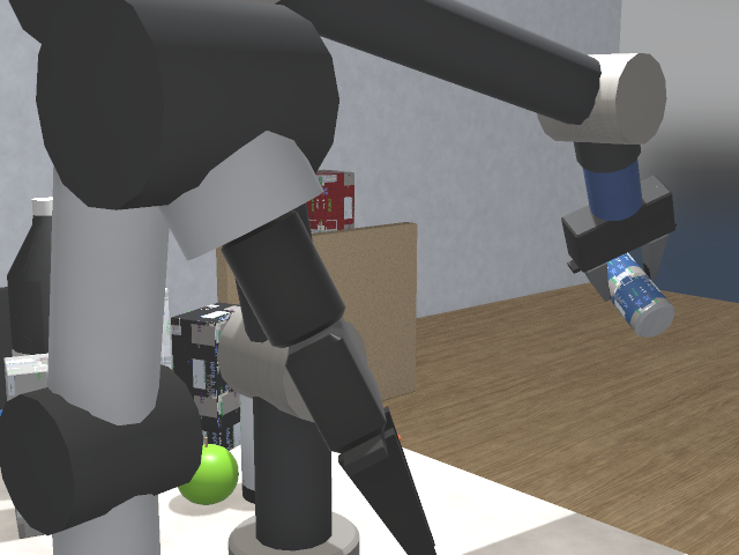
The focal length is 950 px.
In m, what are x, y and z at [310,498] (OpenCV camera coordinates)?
(-0.051, 0.189, 0.815)

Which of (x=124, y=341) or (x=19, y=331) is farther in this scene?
(x=19, y=331)

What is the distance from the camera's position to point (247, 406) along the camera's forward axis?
0.98 meters

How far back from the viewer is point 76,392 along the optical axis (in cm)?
66.1

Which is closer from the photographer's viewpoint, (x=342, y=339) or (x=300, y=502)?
(x=342, y=339)

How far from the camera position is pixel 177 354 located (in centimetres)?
112.8

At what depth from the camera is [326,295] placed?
1.571 feet

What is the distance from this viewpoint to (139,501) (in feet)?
2.29

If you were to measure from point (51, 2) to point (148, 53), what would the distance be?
0.683ft

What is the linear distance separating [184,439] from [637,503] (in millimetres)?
2273

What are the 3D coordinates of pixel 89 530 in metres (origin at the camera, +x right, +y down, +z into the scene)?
(-0.199, 0.180, 0.684)

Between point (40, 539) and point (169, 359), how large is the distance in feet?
1.02

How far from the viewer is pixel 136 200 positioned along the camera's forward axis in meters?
0.44

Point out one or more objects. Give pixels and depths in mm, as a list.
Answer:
- can (637, 297): 1104 mm

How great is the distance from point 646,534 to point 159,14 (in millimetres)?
2404

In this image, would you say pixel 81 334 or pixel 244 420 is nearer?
pixel 81 334

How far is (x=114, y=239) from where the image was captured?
630 millimetres

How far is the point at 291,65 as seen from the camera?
463 millimetres
